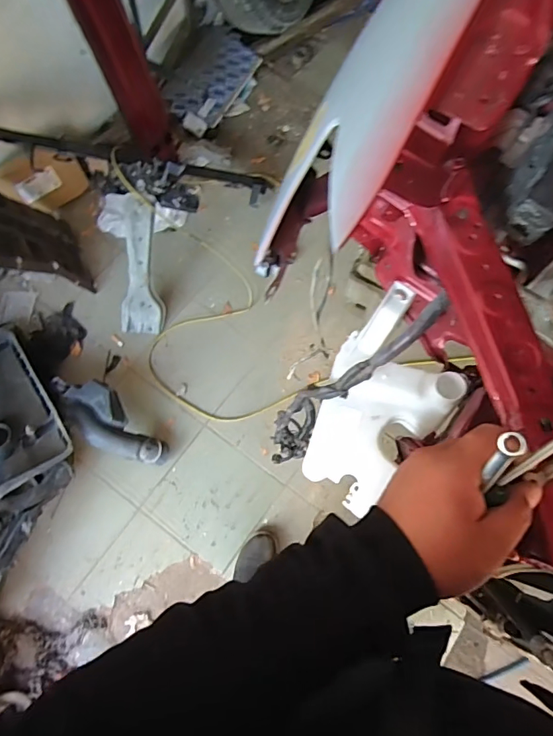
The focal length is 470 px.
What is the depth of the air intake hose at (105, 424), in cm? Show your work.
Opposite edges: (58, 377), (141, 462)
Real size ≈ 34.5 cm
Size in the image = sqrt((141 - 58)^2 + (462 - 377)^2) = 119 px
Depth = focal length * real size / size in the image = 470 * 34.5 / 119 = 136.3 cm
